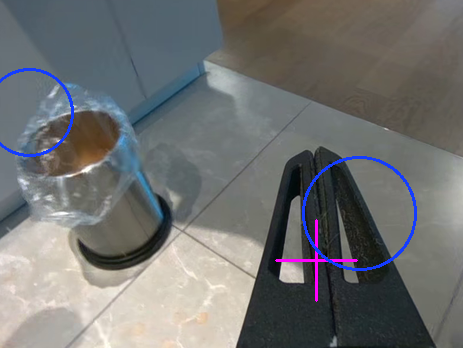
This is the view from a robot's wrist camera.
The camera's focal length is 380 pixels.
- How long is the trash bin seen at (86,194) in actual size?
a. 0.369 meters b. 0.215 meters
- a
